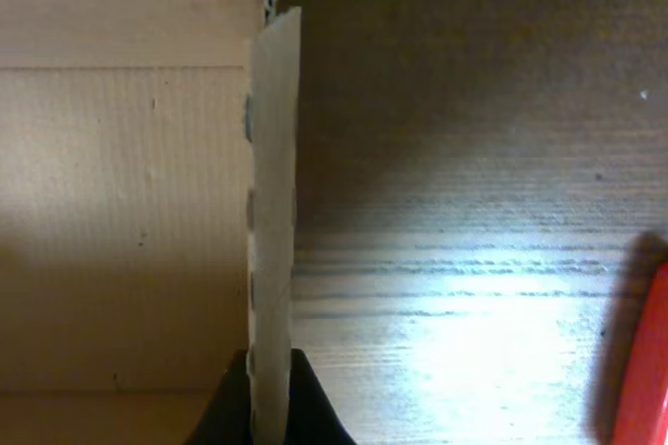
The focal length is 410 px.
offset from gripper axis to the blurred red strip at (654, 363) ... 15.3 cm right, 4.9 cm down
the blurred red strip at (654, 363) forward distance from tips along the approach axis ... 5.1 cm
